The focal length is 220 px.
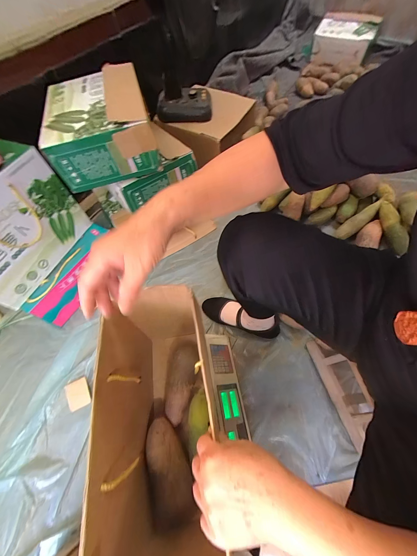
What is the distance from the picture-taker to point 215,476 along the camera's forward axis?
0.22 m

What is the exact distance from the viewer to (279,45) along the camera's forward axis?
5.288 ft

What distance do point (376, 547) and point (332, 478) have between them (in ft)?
1.51

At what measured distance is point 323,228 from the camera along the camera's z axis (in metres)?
0.85

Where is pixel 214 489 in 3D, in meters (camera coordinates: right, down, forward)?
(0.006, 0.204, 0.212)

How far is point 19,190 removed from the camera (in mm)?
540

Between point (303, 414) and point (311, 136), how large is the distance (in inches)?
23.96

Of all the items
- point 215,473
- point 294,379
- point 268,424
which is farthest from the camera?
point 294,379

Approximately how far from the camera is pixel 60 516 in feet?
1.68

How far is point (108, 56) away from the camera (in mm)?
763

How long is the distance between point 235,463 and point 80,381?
0.58 metres

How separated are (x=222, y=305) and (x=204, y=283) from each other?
0.12 m

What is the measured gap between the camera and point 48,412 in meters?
0.61

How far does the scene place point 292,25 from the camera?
166.8 cm

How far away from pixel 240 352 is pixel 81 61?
1.06 m

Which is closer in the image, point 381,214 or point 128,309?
point 128,309

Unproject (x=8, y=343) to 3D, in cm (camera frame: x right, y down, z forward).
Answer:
(-67.2, 22.1, 73.9)

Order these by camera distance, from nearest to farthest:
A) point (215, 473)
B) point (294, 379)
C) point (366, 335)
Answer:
1. point (215, 473)
2. point (366, 335)
3. point (294, 379)

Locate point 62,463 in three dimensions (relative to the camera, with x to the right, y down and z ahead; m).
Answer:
(-0.366, 0.468, 0.553)

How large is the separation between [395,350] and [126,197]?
0.72m

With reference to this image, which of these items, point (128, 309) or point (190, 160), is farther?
point (190, 160)

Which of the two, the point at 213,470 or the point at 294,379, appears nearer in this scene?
the point at 213,470

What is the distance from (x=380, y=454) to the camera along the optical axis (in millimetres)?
304
